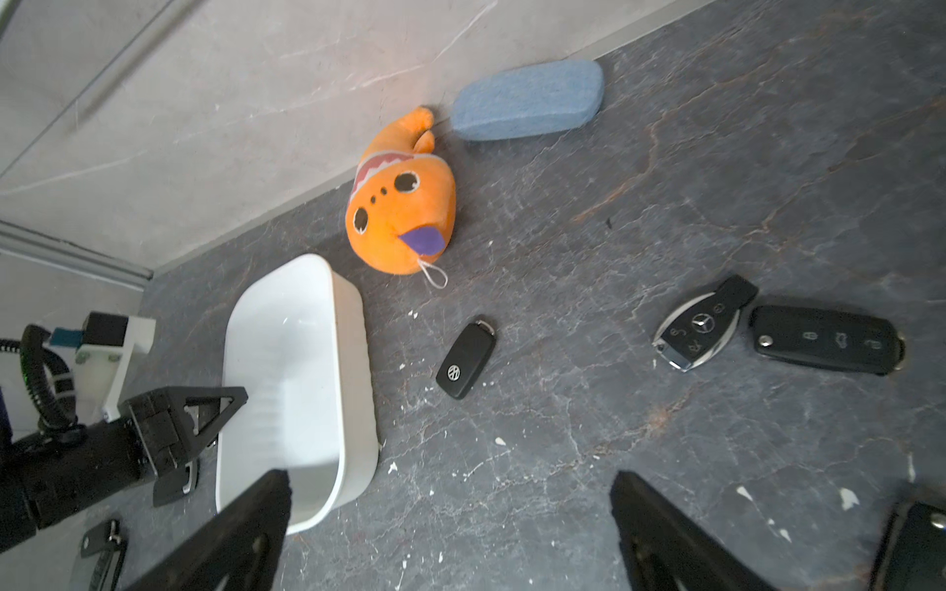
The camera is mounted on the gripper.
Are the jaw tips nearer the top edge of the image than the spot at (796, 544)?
Yes.
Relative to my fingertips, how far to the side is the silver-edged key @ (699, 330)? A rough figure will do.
Close to 17 cm to the right.
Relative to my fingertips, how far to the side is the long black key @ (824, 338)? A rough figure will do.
Close to 22 cm to the right.
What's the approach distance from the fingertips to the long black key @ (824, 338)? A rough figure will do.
About 11 cm.
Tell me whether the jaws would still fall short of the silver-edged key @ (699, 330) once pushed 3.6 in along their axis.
yes
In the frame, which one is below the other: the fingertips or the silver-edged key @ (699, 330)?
In the frame, the fingertips are below the silver-edged key @ (699, 330).
